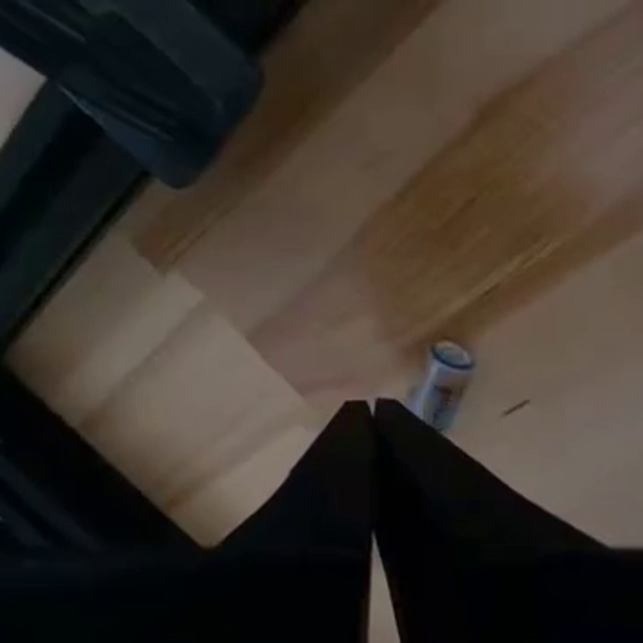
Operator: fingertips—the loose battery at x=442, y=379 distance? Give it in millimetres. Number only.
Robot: 20
